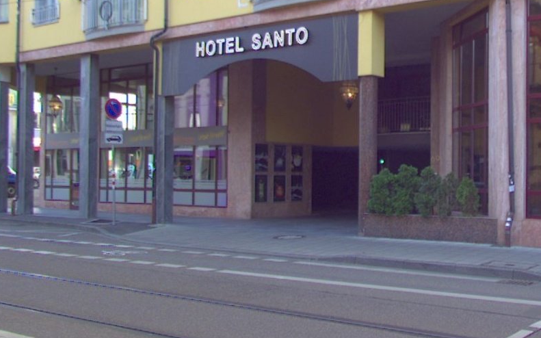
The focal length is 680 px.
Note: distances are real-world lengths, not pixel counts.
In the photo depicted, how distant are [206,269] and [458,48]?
829 centimetres

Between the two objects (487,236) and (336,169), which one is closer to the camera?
(487,236)

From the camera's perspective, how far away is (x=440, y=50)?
17756 mm

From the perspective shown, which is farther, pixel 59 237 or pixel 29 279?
pixel 59 237

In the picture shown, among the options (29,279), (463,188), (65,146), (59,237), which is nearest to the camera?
(29,279)

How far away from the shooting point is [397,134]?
21794 mm

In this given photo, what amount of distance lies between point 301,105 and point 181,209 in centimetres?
515

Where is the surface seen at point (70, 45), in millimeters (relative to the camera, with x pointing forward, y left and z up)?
(22448, 5993, 3700)

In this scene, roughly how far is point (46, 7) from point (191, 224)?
8.82 meters

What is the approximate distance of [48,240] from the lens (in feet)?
58.9

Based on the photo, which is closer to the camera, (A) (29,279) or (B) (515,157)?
(A) (29,279)

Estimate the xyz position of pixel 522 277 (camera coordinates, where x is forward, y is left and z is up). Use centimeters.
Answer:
(984, -380, -161)

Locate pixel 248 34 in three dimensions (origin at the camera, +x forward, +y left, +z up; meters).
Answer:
(17.42, 0.49, 3.28)

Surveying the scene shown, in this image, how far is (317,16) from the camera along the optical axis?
15.9 metres

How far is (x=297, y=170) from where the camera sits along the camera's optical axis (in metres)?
22.8

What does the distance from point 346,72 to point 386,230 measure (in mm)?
3584

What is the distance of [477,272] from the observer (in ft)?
34.1

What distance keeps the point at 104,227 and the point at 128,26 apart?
5.55 metres

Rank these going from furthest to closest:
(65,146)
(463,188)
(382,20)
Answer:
(65,146) > (382,20) > (463,188)

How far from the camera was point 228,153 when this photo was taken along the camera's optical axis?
26.5m

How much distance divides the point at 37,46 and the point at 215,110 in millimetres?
6130

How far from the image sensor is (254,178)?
21.4 meters

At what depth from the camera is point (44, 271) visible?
11.1 metres
